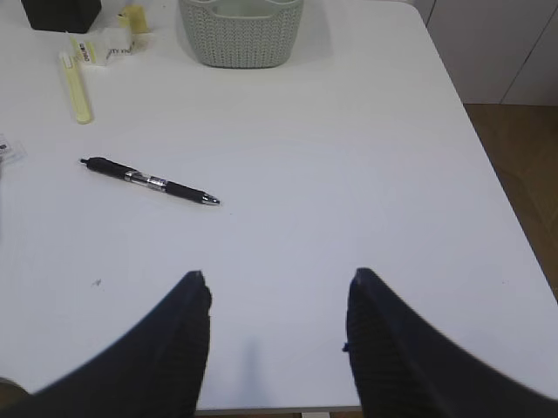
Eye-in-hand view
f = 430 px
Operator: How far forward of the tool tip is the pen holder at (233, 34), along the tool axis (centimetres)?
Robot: Around 43.4 cm to go.
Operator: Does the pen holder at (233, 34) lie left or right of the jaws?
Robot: Left, no doubt.
